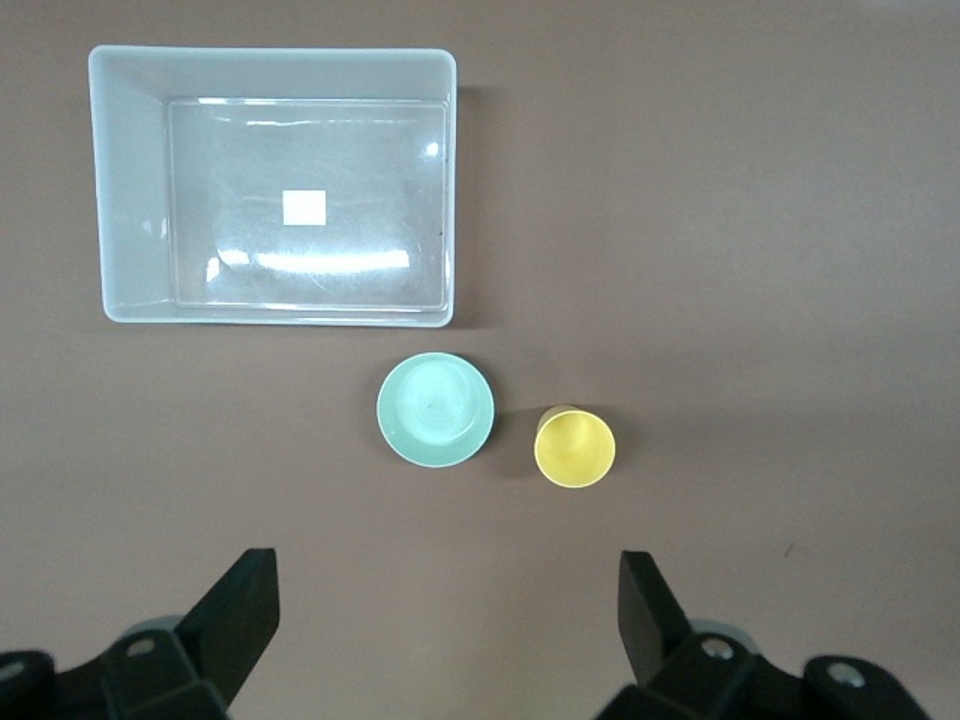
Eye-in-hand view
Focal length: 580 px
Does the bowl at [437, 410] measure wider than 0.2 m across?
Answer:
no
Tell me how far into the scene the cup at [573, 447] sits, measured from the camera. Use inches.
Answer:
23.8 in
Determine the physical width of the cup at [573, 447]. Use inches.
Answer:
3.2 in
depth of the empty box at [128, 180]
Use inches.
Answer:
21.8 in
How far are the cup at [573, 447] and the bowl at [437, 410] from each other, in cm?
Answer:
15.3 cm
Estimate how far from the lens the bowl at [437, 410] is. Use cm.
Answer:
63.9 cm
